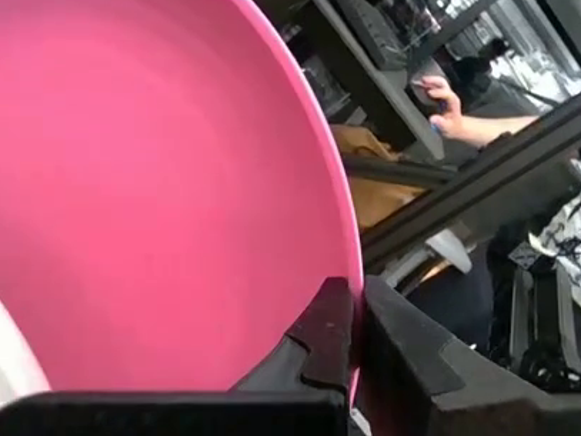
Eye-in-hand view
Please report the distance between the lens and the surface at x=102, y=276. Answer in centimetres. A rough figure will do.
It's 15 centimetres away.
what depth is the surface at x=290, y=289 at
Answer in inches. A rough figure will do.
Maybe 5 inches.
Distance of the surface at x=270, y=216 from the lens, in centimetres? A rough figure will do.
Approximately 13 centimetres.
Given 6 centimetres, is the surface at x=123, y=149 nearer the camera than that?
no
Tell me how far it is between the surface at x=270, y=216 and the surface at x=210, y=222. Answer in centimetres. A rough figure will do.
That's roughly 2 centimetres.
